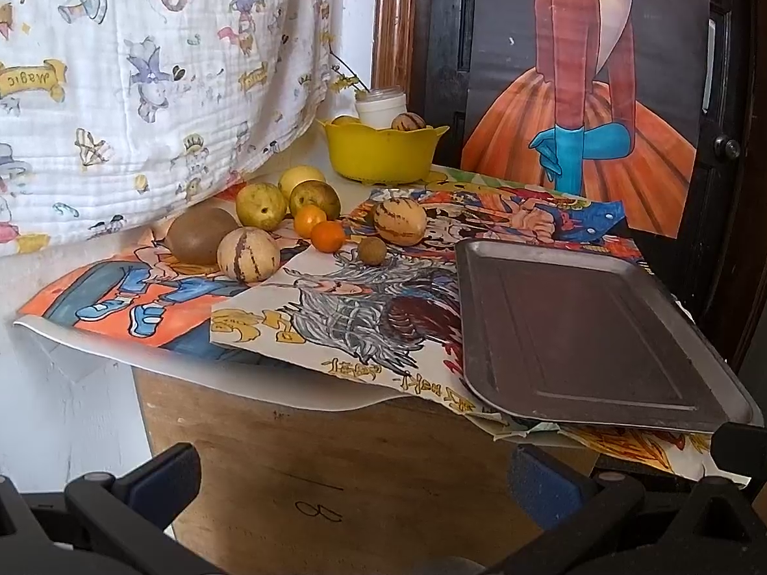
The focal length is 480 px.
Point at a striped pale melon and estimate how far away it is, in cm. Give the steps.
Pixel: (247, 254)
Opposite edges: (217, 255), (279, 255)
Size in the image = 279 - 217 = 62 px
True size: about 4.9 cm
Distance from the camera = focal length * true size / size in the image = 480 * 4.9 / 62 = 37.9 cm
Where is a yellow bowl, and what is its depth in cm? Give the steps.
Pixel: (391, 157)
Opposite edges: (329, 146), (433, 157)
Size in the image = sqrt((433 - 329)^2 + (157 - 146)^2) = 105 px
True size: about 16.8 cm
Distance from the camera = focal length * true size / size in the image = 480 * 16.8 / 105 = 76.8 cm
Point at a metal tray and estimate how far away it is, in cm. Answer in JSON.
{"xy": [568, 335], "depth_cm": 33.3}
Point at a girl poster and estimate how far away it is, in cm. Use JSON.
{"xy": [590, 34], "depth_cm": 85.6}
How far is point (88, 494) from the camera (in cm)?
8.1
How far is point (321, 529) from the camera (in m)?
0.48
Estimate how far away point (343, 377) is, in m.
0.24
